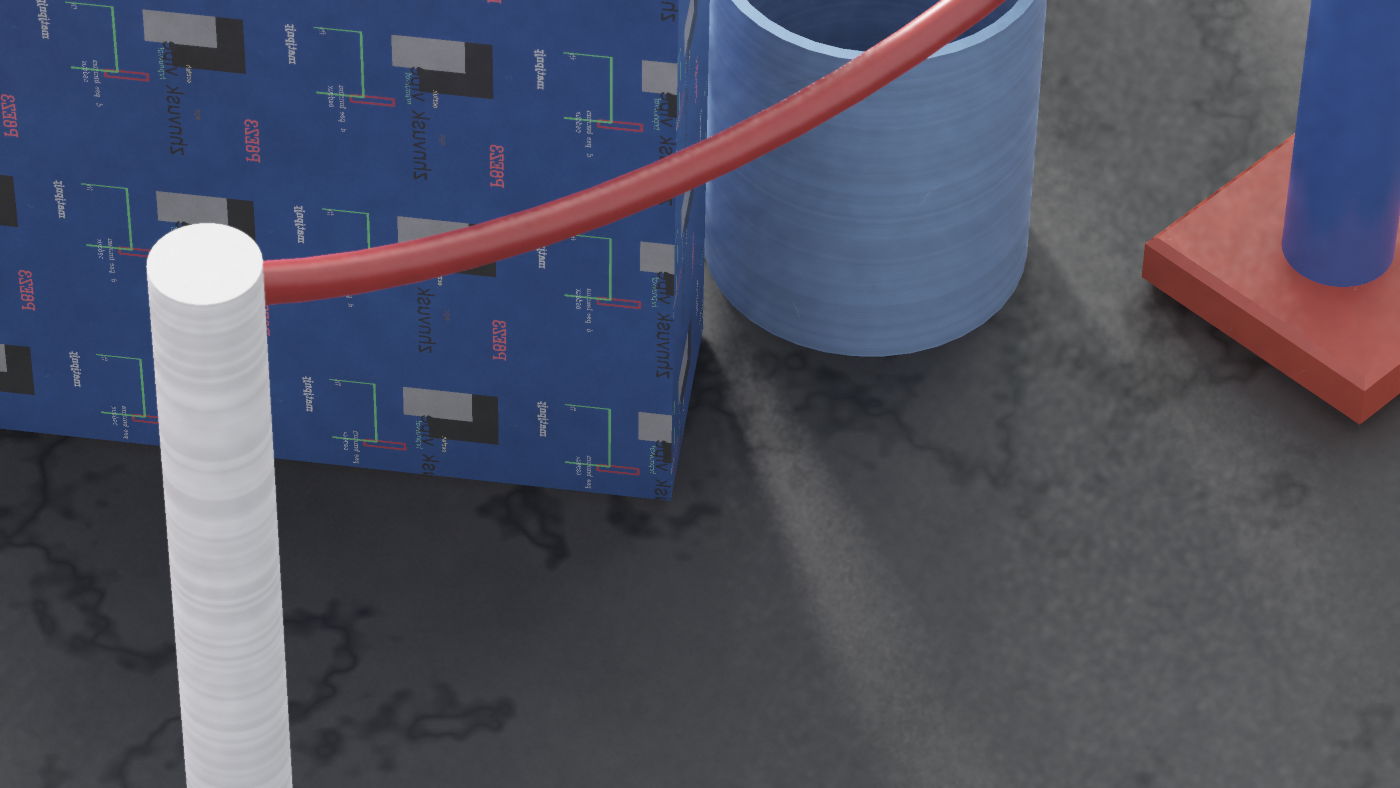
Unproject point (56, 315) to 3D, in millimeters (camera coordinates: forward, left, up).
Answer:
(1276, 143, 17)

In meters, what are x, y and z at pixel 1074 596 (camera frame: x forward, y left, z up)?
(1.275, -0.083, -0.045)

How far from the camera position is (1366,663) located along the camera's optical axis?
4.142ft

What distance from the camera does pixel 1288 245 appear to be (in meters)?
1.32

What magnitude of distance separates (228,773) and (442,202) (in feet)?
0.63

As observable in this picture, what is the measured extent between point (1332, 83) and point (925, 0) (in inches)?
4.33

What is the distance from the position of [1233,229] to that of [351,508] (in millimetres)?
218

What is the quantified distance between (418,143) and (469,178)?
0.01 meters

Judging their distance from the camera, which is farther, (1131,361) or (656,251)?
(1131,361)

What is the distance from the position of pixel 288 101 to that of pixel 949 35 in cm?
15.9

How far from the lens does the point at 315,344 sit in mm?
1271

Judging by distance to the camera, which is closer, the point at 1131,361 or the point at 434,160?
the point at 434,160

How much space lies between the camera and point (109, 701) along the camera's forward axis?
1250 millimetres

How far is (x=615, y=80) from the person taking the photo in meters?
1.20

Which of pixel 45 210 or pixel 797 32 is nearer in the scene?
pixel 45 210

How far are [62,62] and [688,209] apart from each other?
14.2 centimetres

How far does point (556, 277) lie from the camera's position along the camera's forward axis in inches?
49.06

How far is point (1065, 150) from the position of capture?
1375 mm

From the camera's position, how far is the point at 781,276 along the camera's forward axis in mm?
1316

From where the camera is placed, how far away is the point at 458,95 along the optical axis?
121.1 cm

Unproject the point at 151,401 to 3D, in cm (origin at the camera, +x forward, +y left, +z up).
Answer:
(129.2, 12.4, -0.2)
